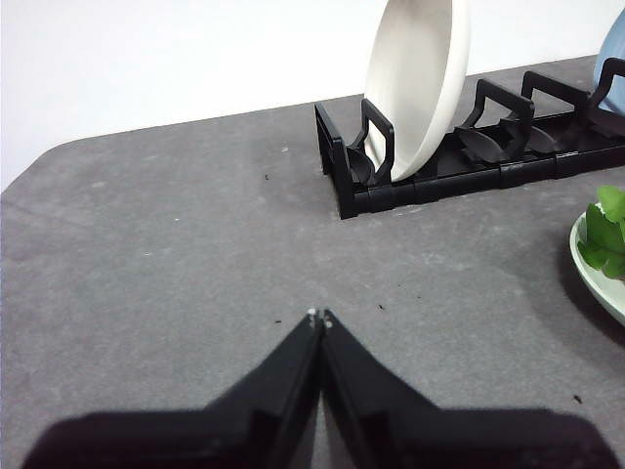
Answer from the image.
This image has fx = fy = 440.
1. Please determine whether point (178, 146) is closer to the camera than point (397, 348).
No
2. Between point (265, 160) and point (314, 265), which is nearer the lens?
Point (314, 265)
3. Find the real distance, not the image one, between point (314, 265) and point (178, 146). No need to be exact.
37 cm
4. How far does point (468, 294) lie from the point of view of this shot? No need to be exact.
31 cm
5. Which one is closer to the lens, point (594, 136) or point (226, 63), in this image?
Point (594, 136)
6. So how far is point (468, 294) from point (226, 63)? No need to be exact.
56 cm
